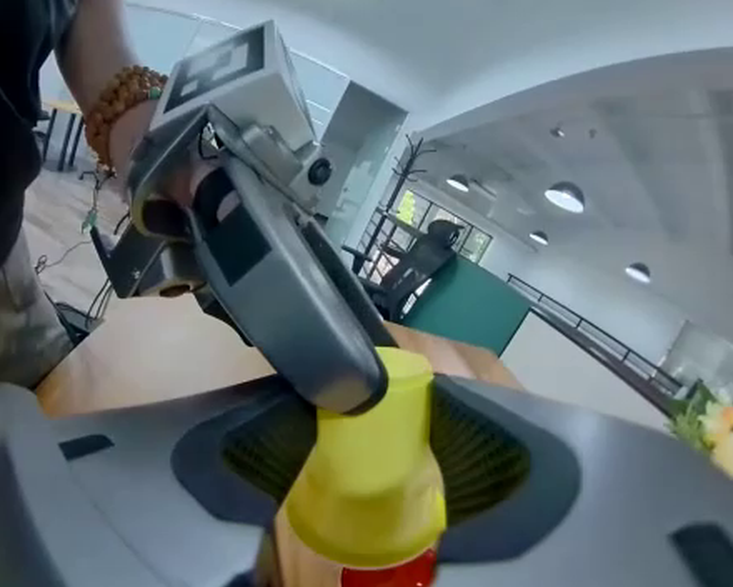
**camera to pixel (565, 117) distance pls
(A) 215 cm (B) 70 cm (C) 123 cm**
(A)

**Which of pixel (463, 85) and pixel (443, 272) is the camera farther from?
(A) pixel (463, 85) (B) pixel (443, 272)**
(A)

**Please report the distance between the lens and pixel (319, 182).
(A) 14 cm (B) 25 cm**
(A)

